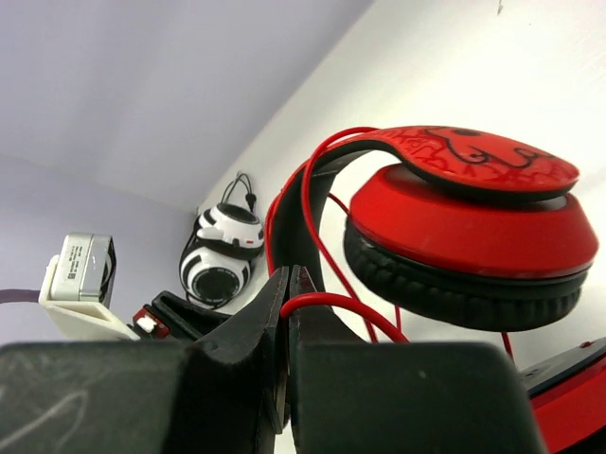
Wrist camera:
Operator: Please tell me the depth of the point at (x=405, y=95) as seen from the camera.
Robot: roughly 407 millimeters
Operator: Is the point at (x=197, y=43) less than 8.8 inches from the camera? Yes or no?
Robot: no
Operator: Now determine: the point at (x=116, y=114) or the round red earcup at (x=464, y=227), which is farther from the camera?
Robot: the point at (x=116, y=114)
